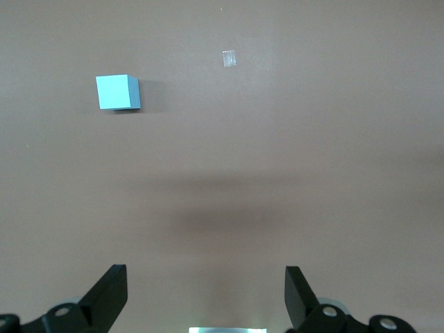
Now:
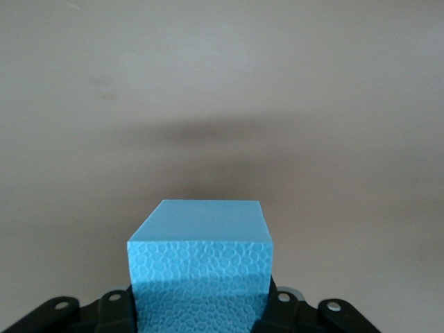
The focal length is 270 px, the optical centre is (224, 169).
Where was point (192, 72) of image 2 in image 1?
[287, 45]
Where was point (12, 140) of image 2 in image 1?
[169, 81]
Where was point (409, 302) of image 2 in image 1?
[431, 237]
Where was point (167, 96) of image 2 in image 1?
[269, 59]
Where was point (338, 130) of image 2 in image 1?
[380, 90]
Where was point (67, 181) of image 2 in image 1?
[197, 111]
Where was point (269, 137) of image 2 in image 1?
[332, 91]
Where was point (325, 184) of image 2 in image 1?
[368, 130]
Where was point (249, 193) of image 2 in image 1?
[315, 131]
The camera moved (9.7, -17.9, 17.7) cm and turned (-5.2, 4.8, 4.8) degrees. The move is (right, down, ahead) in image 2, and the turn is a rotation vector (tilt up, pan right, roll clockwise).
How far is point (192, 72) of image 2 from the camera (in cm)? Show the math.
Match in image 1: (287, 45)
Lens distortion: small
With the camera's turn undone = (287, 45) rotated by (5.2, -4.8, -4.8) degrees = (254, 12)
Shift in x = 254 − 192 = 62 px
Pixels from centre = 254 − 224 = 30 px
Depth = (focal length × move right − pixels from centre × move ahead) ÷ shift = (270 × 9.7 − 30 × 17.7) ÷ 62 = (2619 − 531) ÷ 62 = 2088 ÷ 62 = 33.7 cm
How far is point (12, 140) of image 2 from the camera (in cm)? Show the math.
Match in image 1: (169, 81)
Lens distortion: small
With the camera's turn undone = (169, 81) rotated by (5.2, -4.8, -4.8) degrees = (134, 57)
Shift in x = 134 − 12 = 122 px
Pixels from centre = 134 − 224 = -90 px
Depth = (focal length × move right − pixels from centre × move ahead) ÷ shift = (270 × 9.7 − (-90) × 17.7) ÷ 122 = (2619 − (-1593)) ÷ 122 = 4212 ÷ 122 = 34.5 cm
